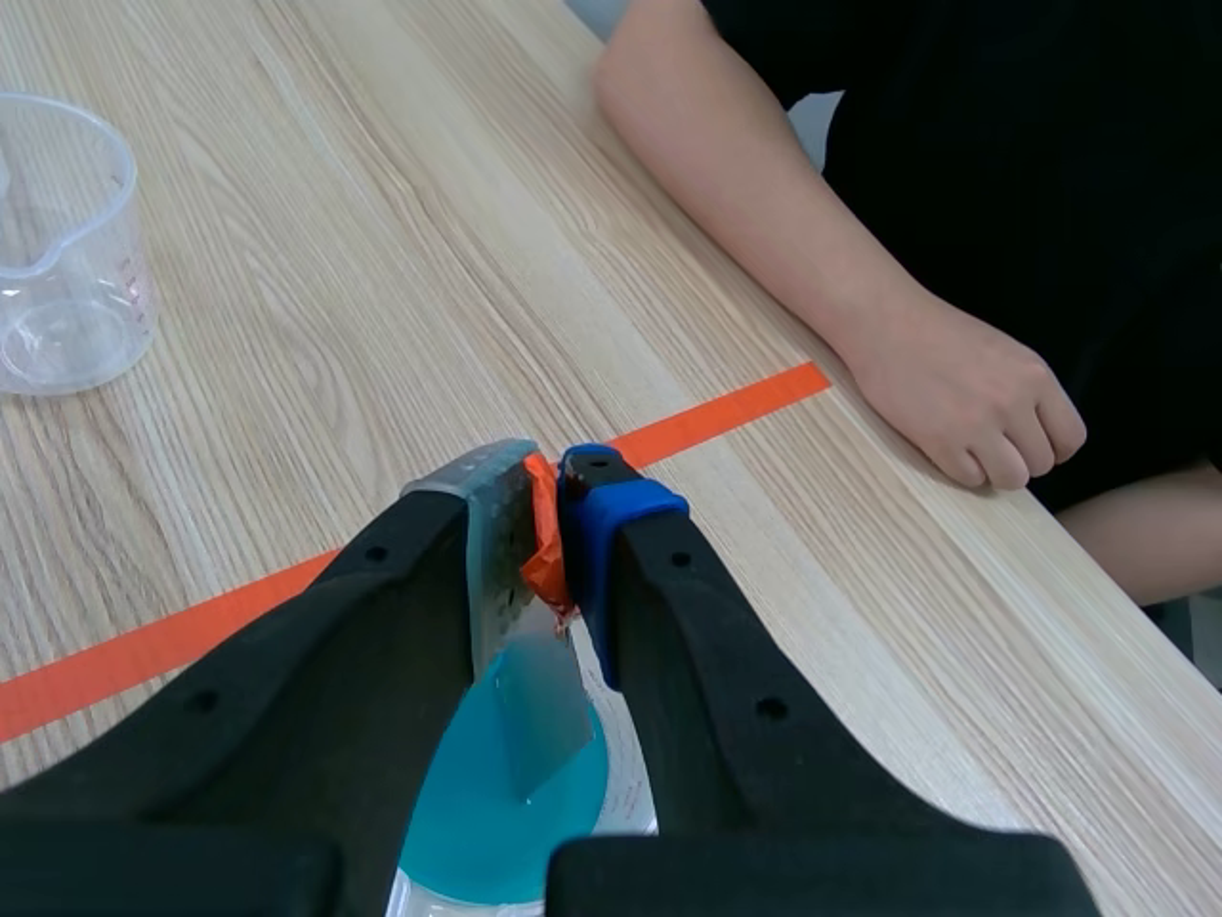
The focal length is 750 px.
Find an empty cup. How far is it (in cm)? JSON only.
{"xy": [56, 249], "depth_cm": 24.2}
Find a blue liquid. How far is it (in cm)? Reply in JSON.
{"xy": [480, 820], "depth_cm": 23.0}
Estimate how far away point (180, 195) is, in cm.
38.5
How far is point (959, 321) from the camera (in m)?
0.406
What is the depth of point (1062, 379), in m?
0.486
